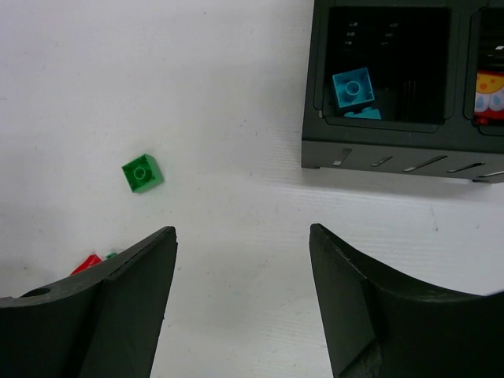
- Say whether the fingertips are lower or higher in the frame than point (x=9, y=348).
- higher
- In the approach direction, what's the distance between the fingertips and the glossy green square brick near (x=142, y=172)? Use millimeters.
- about 155 mm
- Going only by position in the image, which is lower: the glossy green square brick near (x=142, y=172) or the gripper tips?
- the gripper tips
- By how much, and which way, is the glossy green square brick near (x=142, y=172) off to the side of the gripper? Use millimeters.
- 116 mm to the left
